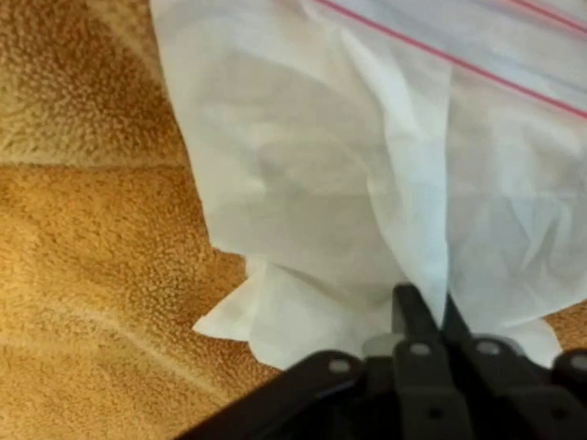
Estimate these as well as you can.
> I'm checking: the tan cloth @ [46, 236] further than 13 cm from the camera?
yes
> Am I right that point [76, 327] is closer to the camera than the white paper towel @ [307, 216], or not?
no
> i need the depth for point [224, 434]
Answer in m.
Approximately 0.098 m.
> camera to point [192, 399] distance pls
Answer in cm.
26.7 cm or so.
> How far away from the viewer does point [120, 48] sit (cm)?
17.0 cm or so.
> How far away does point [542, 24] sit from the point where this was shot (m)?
Point [542, 24] sits about 0.155 m away.
